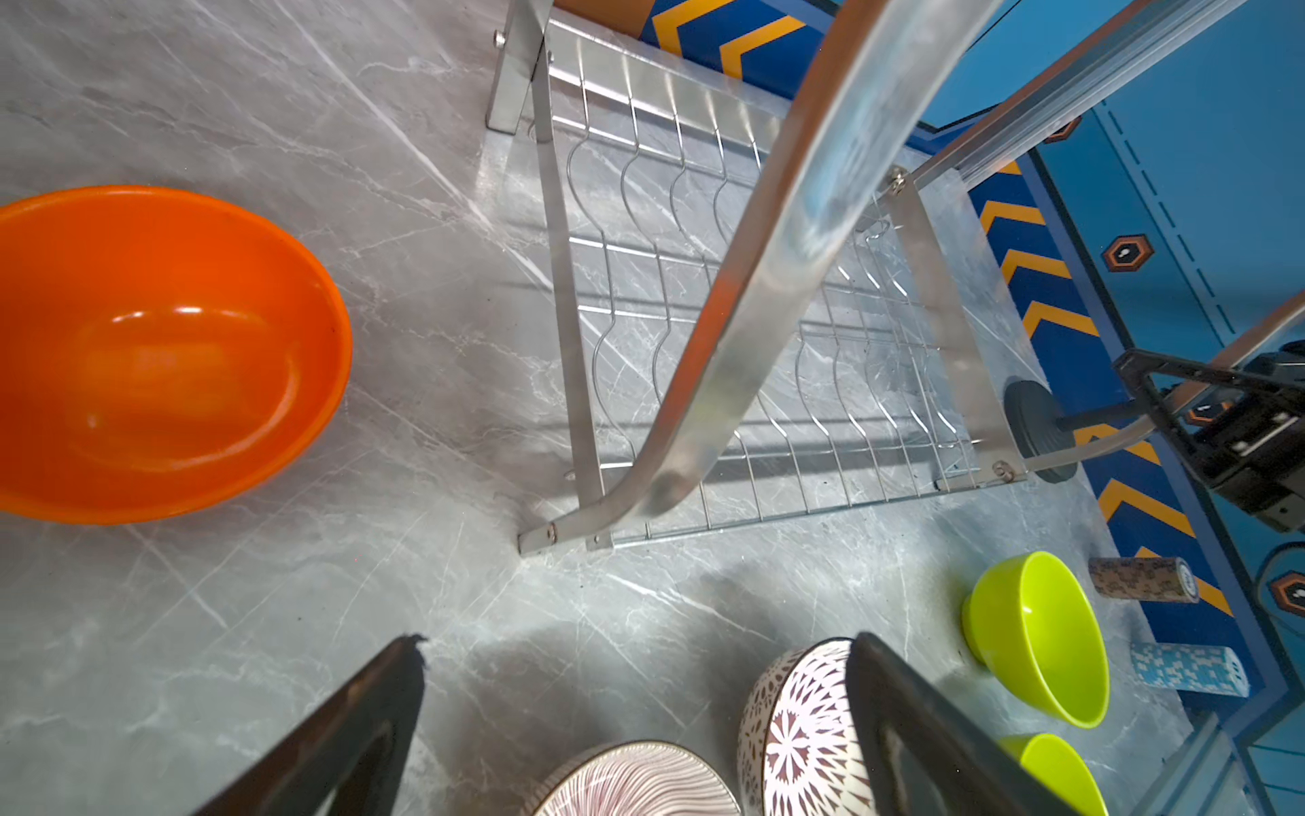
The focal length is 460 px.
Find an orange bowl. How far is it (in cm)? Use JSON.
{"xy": [164, 353], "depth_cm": 17.5}
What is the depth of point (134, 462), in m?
0.16
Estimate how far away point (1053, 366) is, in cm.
64.8
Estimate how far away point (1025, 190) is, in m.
0.67
